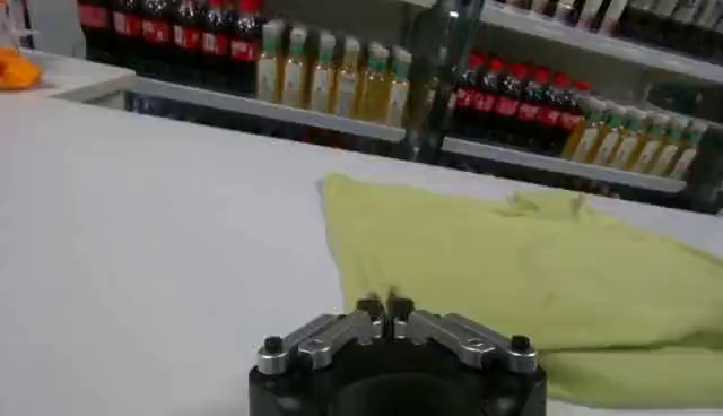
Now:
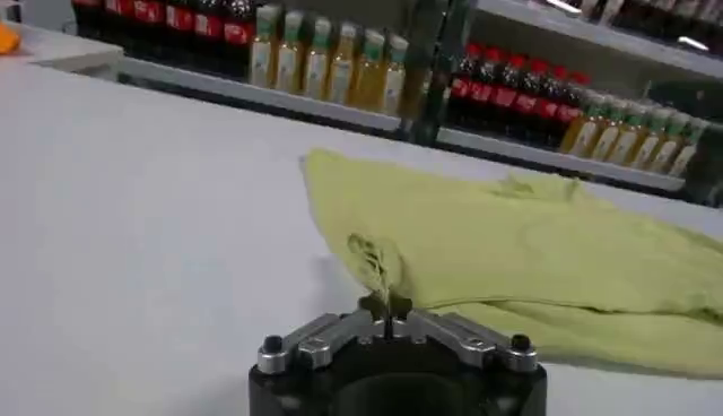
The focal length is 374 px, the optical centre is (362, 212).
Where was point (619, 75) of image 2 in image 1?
[619, 80]
